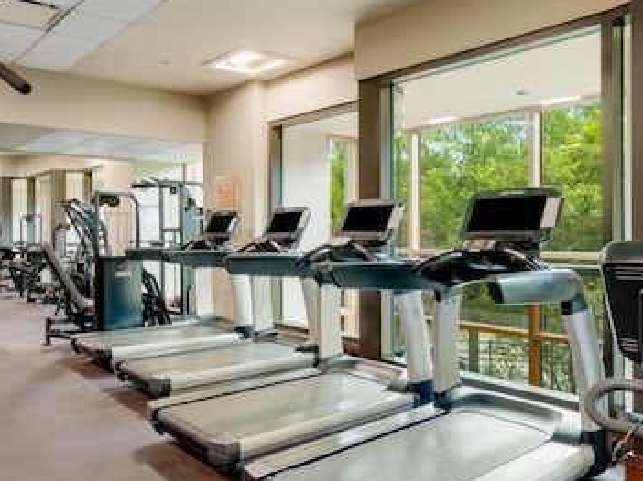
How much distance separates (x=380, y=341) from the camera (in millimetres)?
5666

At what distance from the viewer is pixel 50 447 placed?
345cm

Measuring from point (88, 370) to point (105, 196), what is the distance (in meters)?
2.94

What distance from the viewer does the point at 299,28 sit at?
563 centimetres

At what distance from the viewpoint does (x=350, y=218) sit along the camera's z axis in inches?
176

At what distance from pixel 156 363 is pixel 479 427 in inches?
108

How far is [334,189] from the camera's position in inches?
335

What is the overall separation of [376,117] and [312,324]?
84.0 inches

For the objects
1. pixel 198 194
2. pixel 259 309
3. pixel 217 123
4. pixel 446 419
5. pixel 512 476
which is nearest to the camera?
pixel 512 476

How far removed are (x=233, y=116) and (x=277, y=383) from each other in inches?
176

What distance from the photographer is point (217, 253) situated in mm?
5535

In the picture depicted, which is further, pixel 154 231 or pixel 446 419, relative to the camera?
pixel 154 231

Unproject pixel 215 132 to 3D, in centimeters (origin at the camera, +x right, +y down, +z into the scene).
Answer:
(-161, -162, 806)

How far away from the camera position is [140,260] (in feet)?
22.0

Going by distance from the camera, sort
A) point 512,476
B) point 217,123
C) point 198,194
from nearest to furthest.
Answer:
1. point 512,476
2. point 217,123
3. point 198,194

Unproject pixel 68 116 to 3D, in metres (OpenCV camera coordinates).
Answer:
(-3.30, -1.63, 6.73)

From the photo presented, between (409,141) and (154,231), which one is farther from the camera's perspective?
(154,231)

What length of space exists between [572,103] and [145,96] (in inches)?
214

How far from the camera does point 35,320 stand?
8.26m

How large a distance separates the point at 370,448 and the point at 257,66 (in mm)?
5042

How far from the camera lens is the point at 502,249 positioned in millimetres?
3306

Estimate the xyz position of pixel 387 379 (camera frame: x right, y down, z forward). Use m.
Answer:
(0.49, 1.12, 4.60)

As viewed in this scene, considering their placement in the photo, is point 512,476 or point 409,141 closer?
point 512,476
